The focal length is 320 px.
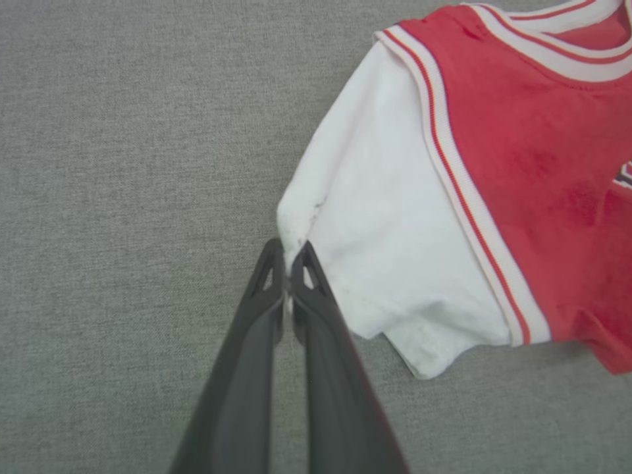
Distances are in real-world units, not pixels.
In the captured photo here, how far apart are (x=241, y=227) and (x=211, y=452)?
108 millimetres

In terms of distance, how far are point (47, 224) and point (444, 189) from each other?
0.19 metres

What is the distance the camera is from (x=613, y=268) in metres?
0.16

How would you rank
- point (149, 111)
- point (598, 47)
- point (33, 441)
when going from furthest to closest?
1. point (598, 47)
2. point (149, 111)
3. point (33, 441)

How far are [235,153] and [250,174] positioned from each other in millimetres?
14

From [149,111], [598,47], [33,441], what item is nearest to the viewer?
[33,441]

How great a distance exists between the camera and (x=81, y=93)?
15.0cm

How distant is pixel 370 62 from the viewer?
0.15 meters

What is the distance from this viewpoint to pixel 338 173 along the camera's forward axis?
139 mm

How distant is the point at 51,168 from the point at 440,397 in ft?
0.70

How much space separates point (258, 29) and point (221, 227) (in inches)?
4.72

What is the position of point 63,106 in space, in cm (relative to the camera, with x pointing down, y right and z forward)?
(-6.8, -13.1, 14.7)

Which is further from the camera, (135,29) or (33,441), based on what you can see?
(135,29)

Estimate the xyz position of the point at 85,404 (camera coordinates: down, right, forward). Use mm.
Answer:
(71, -97, 124)

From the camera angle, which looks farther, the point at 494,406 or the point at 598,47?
the point at 598,47

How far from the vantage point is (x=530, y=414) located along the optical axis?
16.0 cm

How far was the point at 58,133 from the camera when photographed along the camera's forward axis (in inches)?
5.65

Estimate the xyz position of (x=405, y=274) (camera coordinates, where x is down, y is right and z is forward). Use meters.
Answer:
(0.016, 0.038, 0.145)

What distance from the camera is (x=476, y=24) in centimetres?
18.0

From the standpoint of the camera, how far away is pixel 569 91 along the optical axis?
0.614ft

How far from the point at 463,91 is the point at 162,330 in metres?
0.18

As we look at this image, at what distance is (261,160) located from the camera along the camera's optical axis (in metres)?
0.16

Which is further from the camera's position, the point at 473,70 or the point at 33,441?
the point at 473,70
